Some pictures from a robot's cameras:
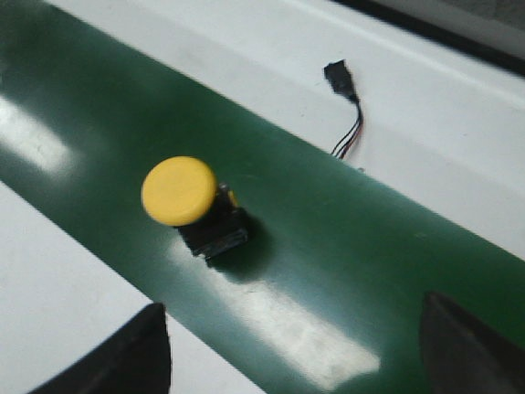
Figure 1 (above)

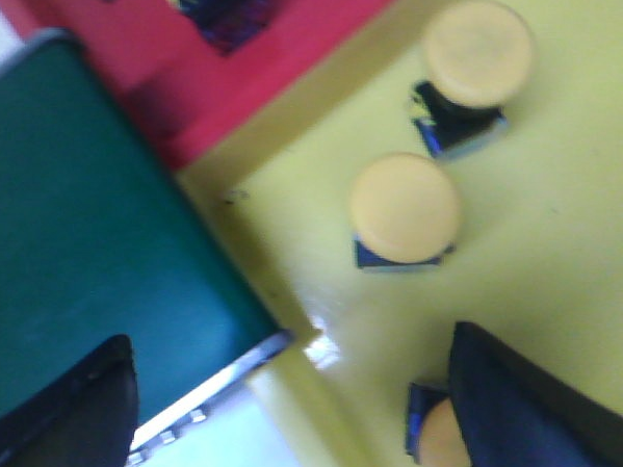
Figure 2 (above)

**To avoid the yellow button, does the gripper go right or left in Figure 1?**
right

